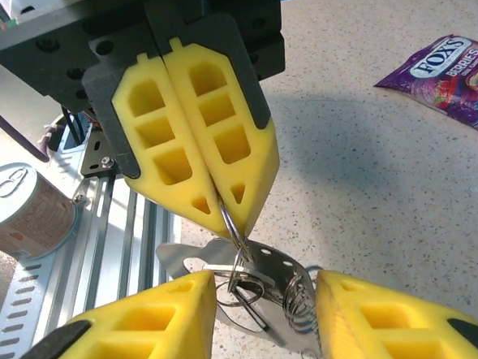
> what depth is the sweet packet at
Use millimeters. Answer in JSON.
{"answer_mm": 348}
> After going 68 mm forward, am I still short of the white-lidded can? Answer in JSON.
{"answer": true}
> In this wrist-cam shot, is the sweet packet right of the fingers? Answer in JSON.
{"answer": true}
